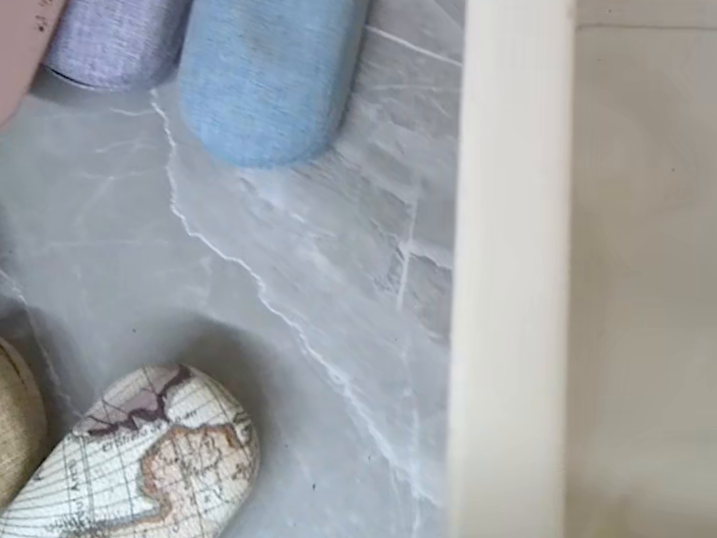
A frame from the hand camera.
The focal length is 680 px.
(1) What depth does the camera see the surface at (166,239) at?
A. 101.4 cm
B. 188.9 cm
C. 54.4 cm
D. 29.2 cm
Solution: D
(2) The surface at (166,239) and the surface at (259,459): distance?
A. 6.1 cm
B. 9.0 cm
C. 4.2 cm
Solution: B
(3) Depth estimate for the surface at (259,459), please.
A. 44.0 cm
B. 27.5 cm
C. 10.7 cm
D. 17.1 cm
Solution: B
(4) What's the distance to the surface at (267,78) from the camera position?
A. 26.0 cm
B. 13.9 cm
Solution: A
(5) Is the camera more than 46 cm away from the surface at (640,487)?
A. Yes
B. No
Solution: B
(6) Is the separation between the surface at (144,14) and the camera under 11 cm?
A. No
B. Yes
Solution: A
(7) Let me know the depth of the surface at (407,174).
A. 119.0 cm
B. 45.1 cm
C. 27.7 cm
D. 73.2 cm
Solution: C
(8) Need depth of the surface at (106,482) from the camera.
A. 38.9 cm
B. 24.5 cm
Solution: B
